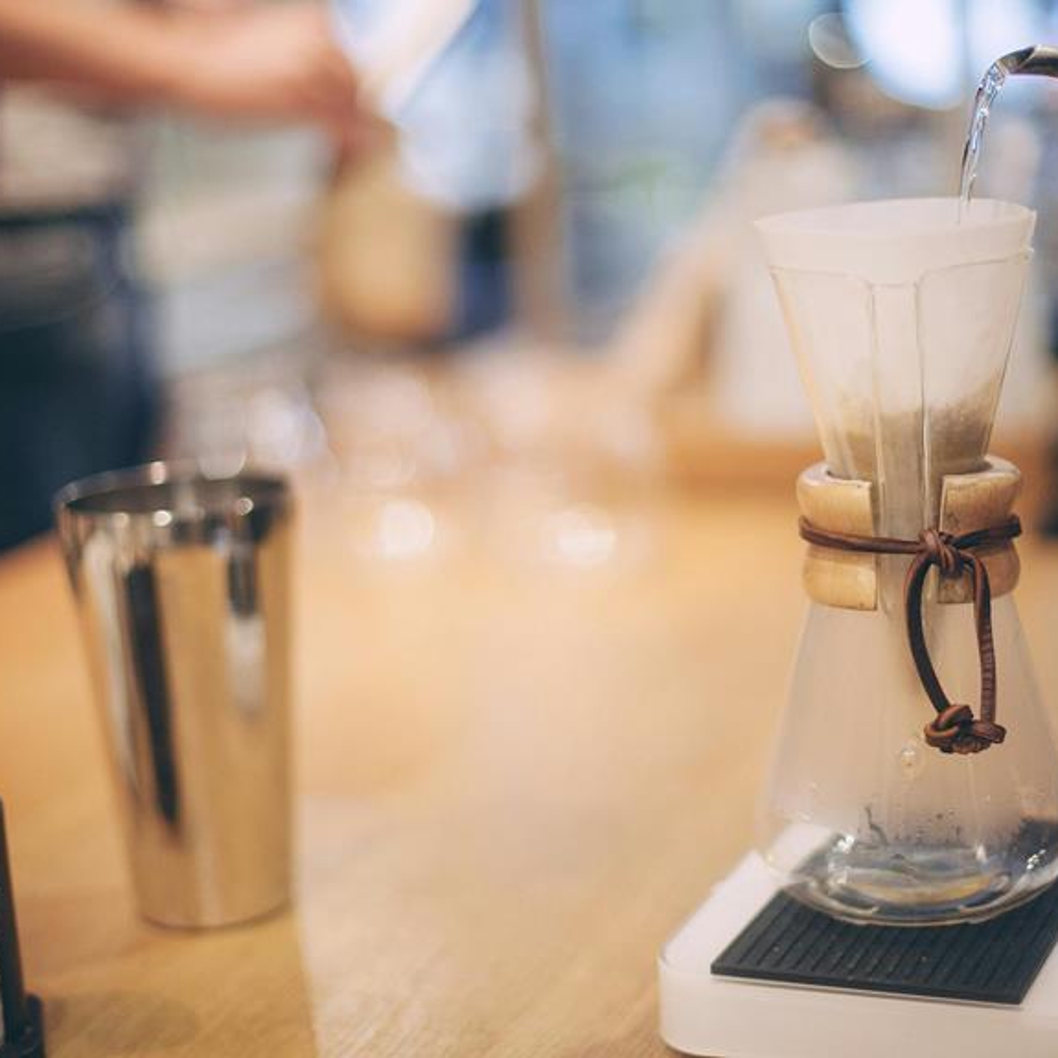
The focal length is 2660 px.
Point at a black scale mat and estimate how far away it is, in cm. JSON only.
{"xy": [920, 948], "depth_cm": 82.4}
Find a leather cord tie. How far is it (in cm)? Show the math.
Pixel: (950, 565)
Edge pixels: (915, 540), (983, 749)
Size in pixels = √((983 − 915)² + (749 − 540)²) = 220 px
Physical size ≈ 6.7 cm
Distance = focal length × physical size / size in pixels = 2660 × 6.7 / 220 = 81.0 cm
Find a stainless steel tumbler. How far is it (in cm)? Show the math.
Pixel: (192, 678)
Edge pixels: (166, 464), (221, 924)
Size in pixels = √((221 − 166)² + (924 − 464)²) = 463 px
Physical size ≈ 16.5 cm
Distance = focal length × physical size / size in pixels = 2660 × 16.5 / 463 = 94.8 cm
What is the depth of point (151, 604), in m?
0.928
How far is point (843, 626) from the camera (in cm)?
83.2
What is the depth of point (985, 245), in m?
0.792
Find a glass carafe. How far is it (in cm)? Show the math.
Pixel: (852, 663)
Edge pixels: (897, 205), (919, 922)
Size in pixels = √((919 − 897)² + (922 − 205)²) = 717 px
Physical size ≈ 22.3 cm
Distance = focal length × physical size / size in pixels = 2660 × 22.3 / 717 = 82.7 cm
